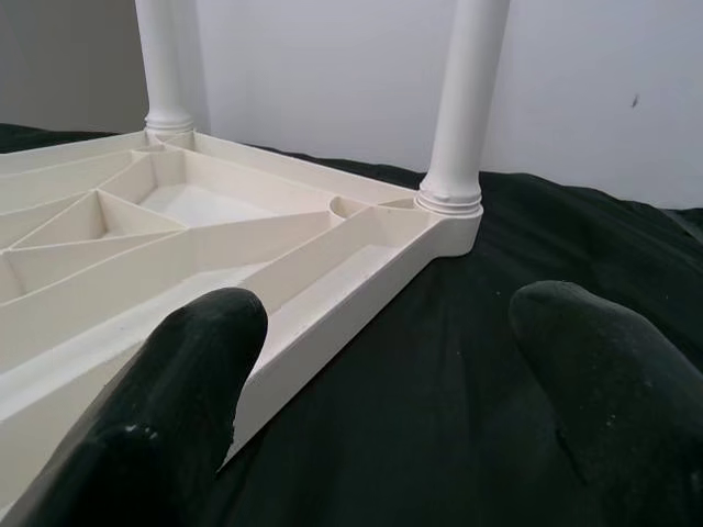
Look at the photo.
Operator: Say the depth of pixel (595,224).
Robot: approx. 36.5 centimeters
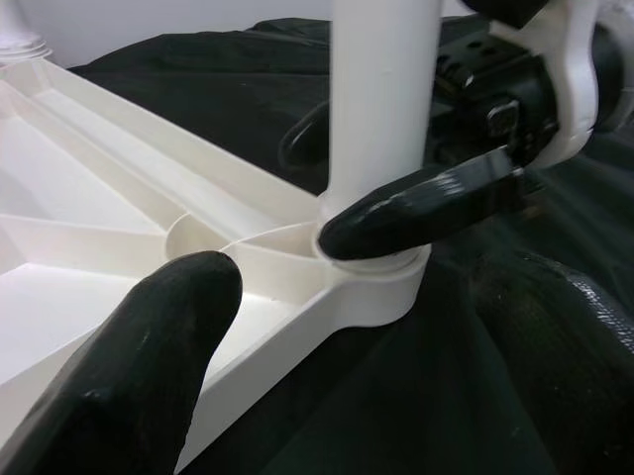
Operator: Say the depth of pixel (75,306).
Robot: approx. 18.8 centimeters
